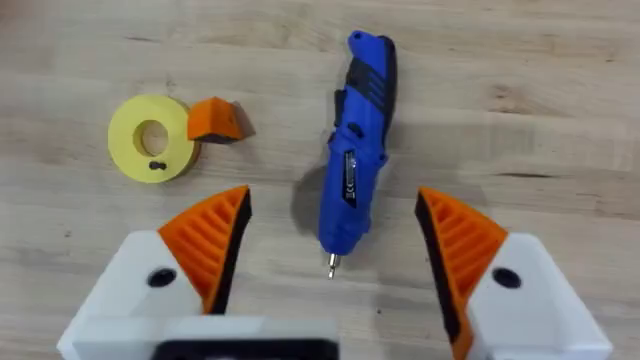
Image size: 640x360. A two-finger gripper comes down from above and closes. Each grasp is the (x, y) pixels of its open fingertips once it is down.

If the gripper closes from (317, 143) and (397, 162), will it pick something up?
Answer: Yes

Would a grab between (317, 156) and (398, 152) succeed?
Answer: Yes

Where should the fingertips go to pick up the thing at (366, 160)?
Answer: [[316, 138], [401, 151]]

